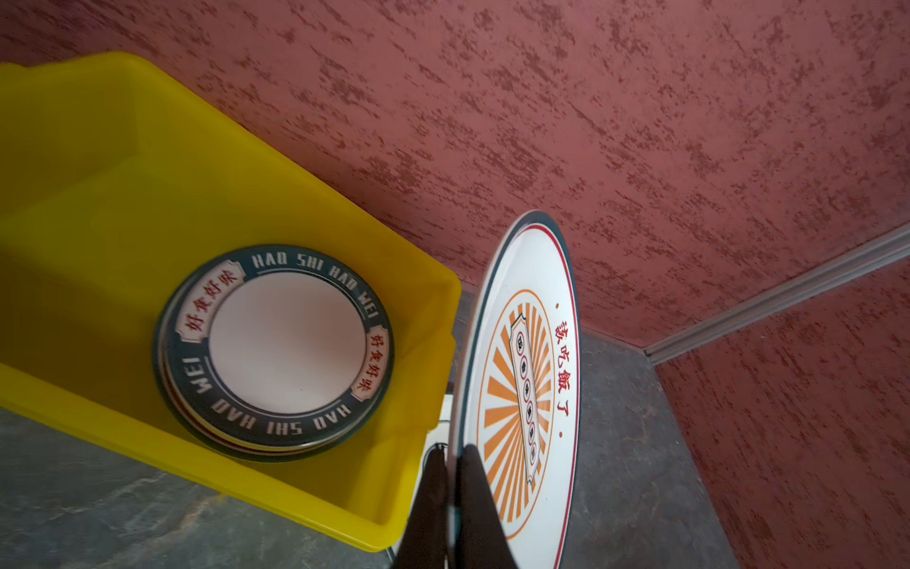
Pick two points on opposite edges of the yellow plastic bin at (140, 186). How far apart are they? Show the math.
Actual size ≈ 25.3 cm
Edges: (138, 458), (262, 142)
Apparent size = √((262 − 138)² + (458 − 142)²) = 339 px
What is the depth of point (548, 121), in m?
0.346
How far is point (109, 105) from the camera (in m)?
0.277
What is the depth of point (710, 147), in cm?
38.2
